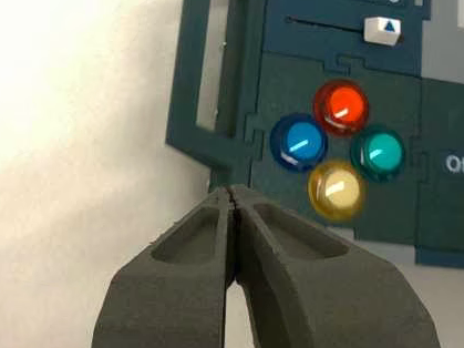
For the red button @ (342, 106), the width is 3.0 centimetres.
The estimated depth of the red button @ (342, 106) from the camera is 26.7 centimetres.
